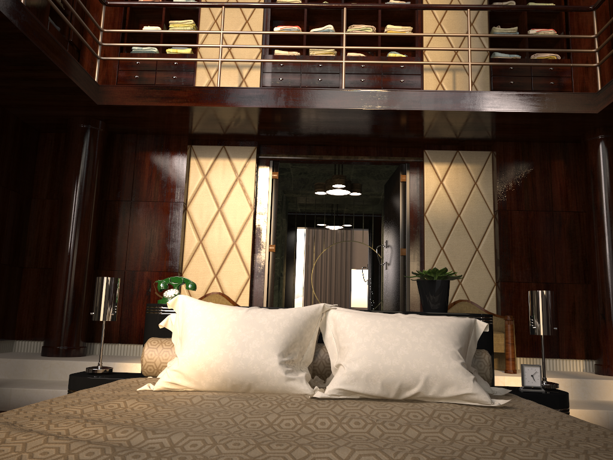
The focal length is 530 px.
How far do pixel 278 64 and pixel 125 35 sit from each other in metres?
1.54

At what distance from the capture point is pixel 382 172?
19.7 feet

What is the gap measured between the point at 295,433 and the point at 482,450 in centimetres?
36

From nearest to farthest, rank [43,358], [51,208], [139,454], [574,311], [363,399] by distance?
[139,454]
[363,399]
[43,358]
[574,311]
[51,208]

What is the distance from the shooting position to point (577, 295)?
172 inches

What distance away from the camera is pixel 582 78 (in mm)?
4843

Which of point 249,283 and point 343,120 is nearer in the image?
point 343,120

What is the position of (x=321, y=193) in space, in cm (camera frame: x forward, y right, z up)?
(573, 16, 39)

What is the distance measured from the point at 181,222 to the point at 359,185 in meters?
1.99

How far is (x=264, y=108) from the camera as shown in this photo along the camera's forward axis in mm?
4074

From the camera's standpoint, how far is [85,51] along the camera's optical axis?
505 centimetres

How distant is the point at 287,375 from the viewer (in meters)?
1.54

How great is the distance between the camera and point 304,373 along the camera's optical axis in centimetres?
161

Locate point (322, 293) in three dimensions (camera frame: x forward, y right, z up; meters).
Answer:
(6.44, 0.20, -0.77)

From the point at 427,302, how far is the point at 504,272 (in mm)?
2314

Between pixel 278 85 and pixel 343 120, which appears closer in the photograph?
pixel 343 120

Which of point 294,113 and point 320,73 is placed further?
point 320,73

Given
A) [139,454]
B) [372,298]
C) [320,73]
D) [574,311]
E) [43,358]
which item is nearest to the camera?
[139,454]

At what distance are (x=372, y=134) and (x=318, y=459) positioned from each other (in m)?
3.94

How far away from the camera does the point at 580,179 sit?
4536 millimetres

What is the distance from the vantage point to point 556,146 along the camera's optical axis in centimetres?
459

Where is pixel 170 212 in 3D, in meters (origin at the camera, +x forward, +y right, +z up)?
(4.60, -1.18, 0.15)

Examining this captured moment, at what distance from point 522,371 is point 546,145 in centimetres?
312
